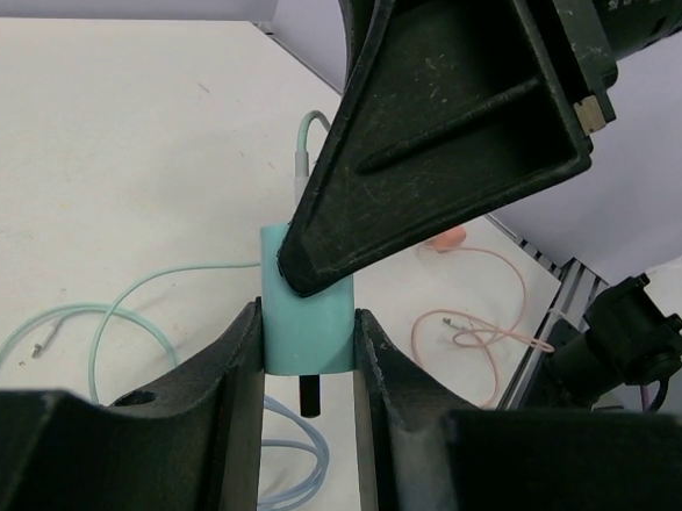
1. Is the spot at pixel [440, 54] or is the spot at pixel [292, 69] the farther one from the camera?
The spot at pixel [292, 69]
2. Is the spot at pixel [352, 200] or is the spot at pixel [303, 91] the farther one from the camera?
The spot at pixel [303, 91]
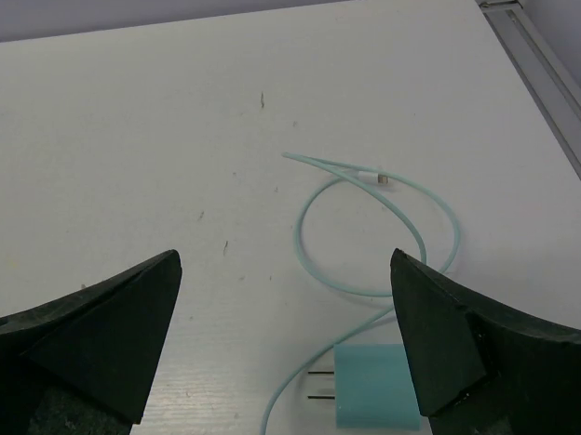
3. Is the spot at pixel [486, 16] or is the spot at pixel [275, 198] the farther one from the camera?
The spot at pixel [486, 16]
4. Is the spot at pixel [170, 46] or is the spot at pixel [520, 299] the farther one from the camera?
The spot at pixel [170, 46]
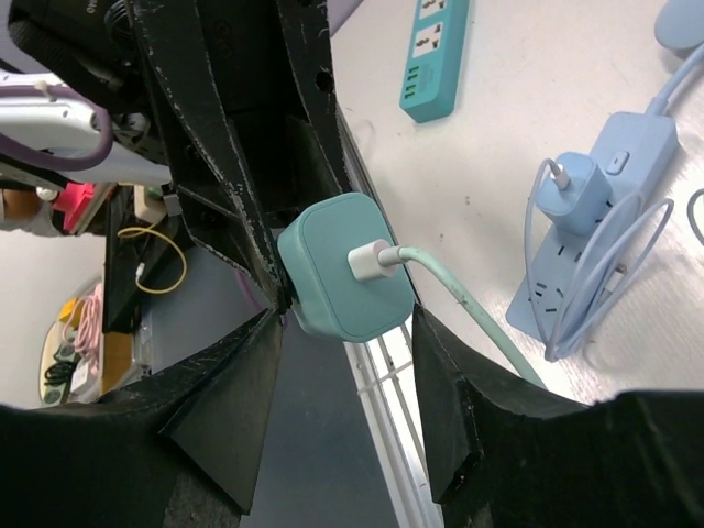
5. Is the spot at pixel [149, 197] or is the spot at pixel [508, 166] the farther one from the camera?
The spot at pixel [149, 197]
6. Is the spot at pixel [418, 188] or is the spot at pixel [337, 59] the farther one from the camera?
The spot at pixel [337, 59]
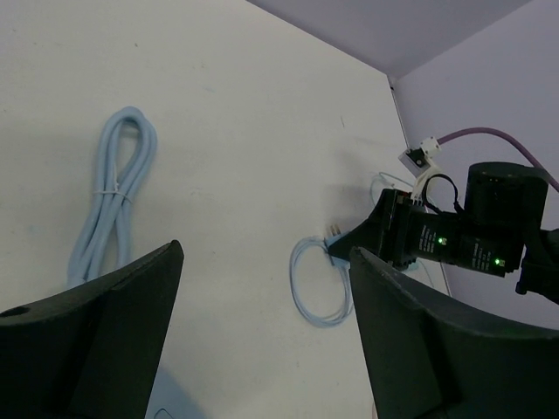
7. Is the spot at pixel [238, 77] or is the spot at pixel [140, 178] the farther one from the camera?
The spot at pixel [238, 77]
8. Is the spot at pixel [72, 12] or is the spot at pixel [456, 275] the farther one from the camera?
The spot at pixel [456, 275]
